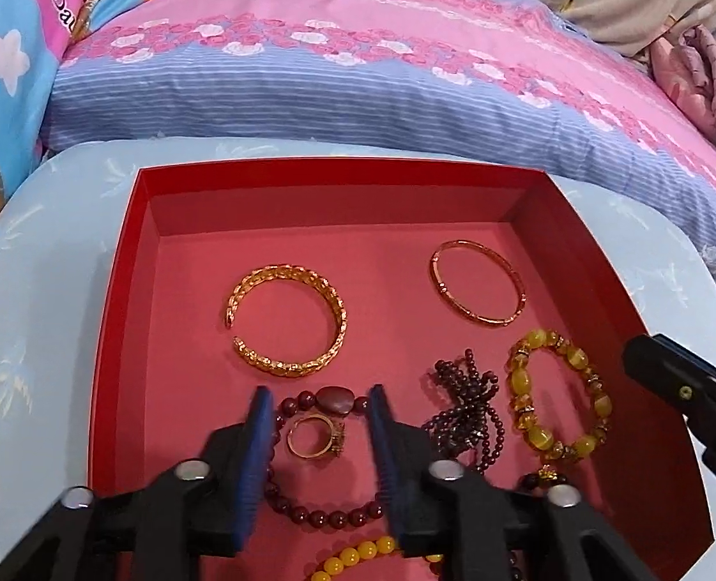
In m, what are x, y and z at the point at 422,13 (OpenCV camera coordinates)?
(0.109, -0.420, 0.484)

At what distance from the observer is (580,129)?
1.089ft

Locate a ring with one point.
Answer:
[315,435]

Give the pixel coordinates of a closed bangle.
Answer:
[478, 290]

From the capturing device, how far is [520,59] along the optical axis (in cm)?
43.7

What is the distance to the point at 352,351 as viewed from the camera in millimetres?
183

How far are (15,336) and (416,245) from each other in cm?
23.5

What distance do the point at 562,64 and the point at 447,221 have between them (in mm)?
494

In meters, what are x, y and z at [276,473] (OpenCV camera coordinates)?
(-0.032, 0.074, 0.143)

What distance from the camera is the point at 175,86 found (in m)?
0.27

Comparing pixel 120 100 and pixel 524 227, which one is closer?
pixel 524 227

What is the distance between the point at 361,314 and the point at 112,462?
13.2cm

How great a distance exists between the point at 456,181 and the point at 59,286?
0.23 metres

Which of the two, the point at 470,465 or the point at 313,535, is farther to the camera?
the point at 470,465

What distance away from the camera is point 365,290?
204mm

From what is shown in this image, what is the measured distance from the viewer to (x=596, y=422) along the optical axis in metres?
0.18

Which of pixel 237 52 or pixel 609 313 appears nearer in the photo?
pixel 609 313

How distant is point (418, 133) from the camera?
32.8cm

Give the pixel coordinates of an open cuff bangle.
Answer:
(289, 319)

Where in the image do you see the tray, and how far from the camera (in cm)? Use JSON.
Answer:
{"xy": [121, 286], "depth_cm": 13.5}

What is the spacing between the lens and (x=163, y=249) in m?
0.20
